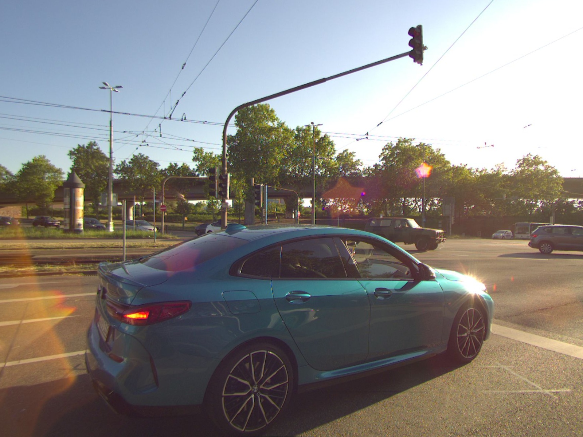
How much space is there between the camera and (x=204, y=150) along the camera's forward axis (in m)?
52.7

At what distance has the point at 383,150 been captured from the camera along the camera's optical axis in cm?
7578

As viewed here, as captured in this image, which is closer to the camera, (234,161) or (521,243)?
(521,243)

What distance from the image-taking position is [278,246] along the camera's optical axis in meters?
2.89

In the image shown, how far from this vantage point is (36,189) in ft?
241

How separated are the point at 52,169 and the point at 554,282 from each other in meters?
88.5

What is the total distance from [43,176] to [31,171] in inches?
125

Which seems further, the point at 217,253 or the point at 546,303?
the point at 546,303

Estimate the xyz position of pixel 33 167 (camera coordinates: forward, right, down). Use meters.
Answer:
(71.90, -52.79, -10.06)

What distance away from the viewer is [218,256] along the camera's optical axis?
260 centimetres

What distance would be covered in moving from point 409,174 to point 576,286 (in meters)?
66.9

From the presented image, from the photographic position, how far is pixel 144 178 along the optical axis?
73.8 metres

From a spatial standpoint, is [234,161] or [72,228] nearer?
[72,228]

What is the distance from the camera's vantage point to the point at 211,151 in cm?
5541

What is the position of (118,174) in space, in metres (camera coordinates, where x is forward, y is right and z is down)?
(73.54, -35.93, -8.77)

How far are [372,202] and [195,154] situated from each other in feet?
125

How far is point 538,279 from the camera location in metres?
9.71

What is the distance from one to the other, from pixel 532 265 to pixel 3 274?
53.8 ft

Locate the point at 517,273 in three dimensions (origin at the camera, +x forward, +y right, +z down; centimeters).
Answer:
(1098, 680, 160)

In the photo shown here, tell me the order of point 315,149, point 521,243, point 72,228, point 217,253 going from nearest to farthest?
point 217,253 → point 521,243 → point 72,228 → point 315,149

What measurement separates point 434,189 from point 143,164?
57534mm

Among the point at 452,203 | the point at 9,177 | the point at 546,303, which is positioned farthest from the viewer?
the point at 9,177

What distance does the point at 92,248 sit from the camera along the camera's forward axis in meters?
17.5
